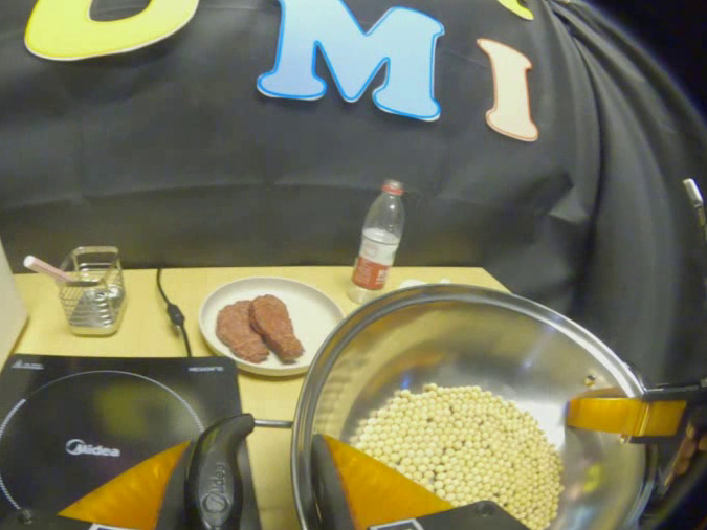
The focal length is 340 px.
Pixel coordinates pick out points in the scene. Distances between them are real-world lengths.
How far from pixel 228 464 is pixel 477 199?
77.0 centimetres

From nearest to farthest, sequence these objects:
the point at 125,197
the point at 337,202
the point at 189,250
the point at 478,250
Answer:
1. the point at 125,197
2. the point at 189,250
3. the point at 337,202
4. the point at 478,250

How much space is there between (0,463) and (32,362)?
0.151m

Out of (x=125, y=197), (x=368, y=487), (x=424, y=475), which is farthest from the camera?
(x=125, y=197)

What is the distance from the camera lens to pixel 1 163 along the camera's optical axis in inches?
12.03

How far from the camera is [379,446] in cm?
19.2

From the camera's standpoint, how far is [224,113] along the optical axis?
0.474 metres

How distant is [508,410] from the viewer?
0.239m

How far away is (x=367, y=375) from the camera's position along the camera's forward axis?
0.703 feet

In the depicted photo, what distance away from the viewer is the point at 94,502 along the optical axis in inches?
2.12

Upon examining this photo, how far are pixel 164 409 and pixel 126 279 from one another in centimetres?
36.6

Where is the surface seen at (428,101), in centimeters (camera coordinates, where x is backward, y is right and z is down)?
(-59.3, 17.8, -36.8)

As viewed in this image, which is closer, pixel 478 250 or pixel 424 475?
pixel 424 475

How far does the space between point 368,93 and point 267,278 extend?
0.429 meters

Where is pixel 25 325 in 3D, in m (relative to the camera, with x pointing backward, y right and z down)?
(-0.318, -0.490, 0.097)

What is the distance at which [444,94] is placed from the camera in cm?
58.5

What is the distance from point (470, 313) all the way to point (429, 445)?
11.8 cm

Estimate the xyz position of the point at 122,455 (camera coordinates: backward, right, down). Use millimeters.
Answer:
(-186, -181, 183)

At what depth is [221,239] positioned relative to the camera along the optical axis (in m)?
0.586

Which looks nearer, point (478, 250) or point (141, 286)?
point (141, 286)

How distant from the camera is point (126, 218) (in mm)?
482

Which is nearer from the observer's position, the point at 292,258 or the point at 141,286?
the point at 141,286

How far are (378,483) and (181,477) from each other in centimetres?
7.2
